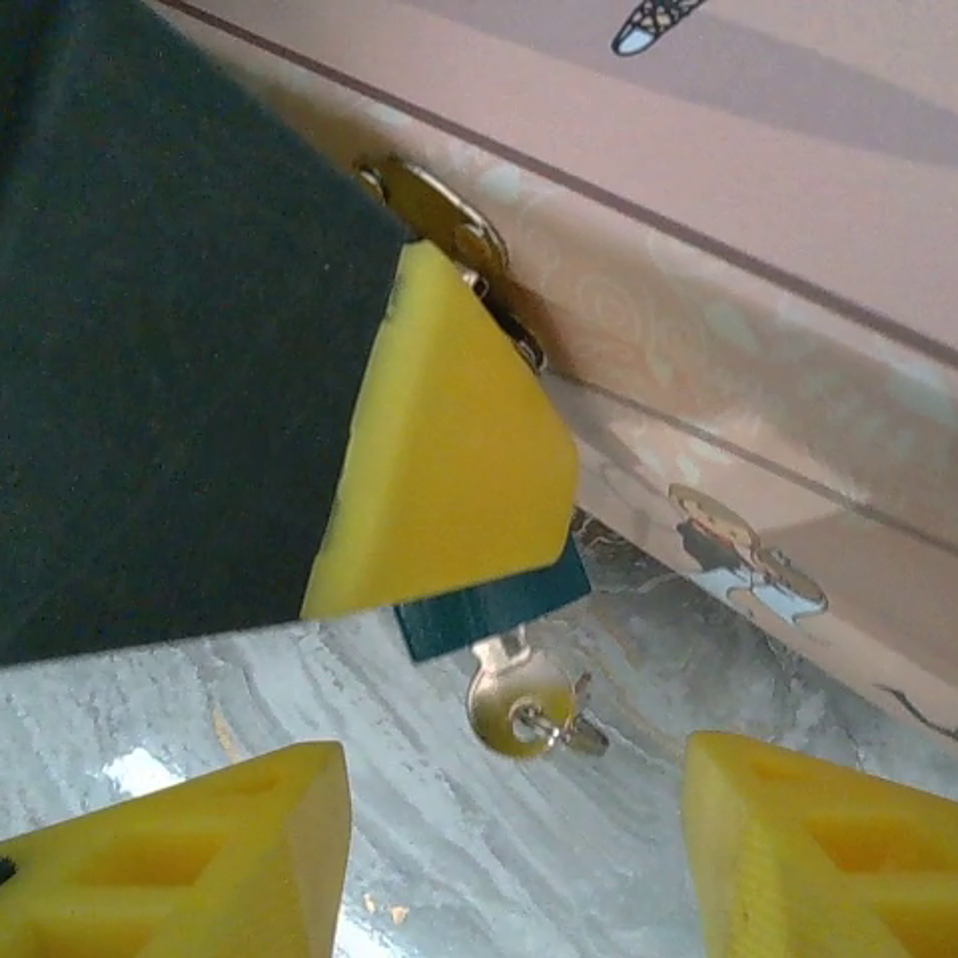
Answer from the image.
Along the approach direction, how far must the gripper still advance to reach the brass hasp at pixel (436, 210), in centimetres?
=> About 2.5 centimetres, forward only.
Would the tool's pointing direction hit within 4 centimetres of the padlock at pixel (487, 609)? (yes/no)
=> Yes.
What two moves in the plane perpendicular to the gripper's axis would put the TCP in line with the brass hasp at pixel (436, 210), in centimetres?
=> Move 0.9 centimetres to the left and 6.2 centimetres up.
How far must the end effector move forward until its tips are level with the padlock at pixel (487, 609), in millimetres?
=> It's 10 millimetres.
